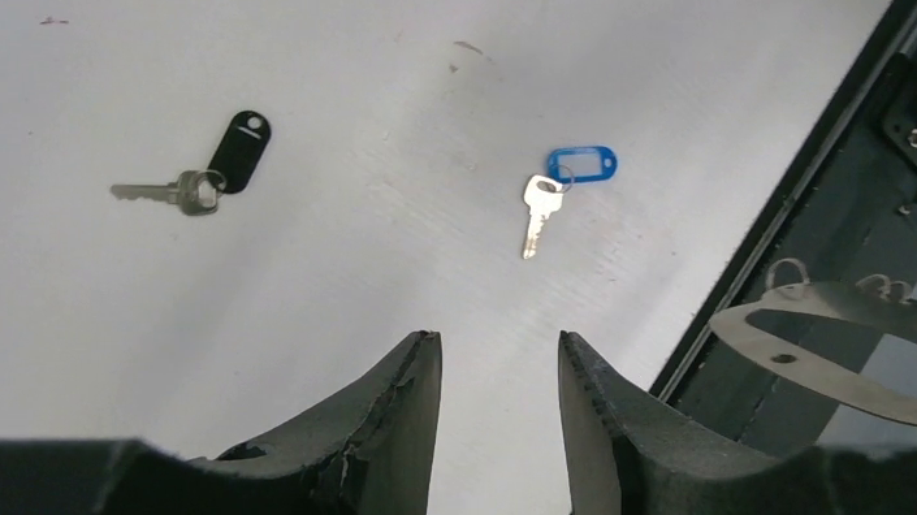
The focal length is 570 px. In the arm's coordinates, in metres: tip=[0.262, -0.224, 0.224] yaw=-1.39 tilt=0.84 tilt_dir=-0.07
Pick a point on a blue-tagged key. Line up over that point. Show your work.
Blue-tagged key: at (587, 164)
Going straight down, the gripper lands at: (412, 278)
Gap right in the picture ≈ 0.113 m
Gap up in the picture ≈ 0.073 m
Picture right, in the arm's axes = (cos(yaw), sin(yaw)) = (cos(-1.39), sin(-1.39)) = (0.180, -0.984)
Picture up, in the arm's axes = (-sin(yaw), cos(yaw)) = (0.984, 0.180)
Move = gap right × picture right + gap up × picture up = 0.113 × (0.180, -0.984) + 0.073 × (0.984, 0.180) = (0.092, -0.098) m
Goal = tip + move = (0.262, -0.224) + (0.092, -0.098) = (0.354, -0.322) m
Length of the move = √(0.092² + (-0.098)²) = 0.134 m
Lined up already (within 0.02 m)? 0.134 ≥ 0.02, so no
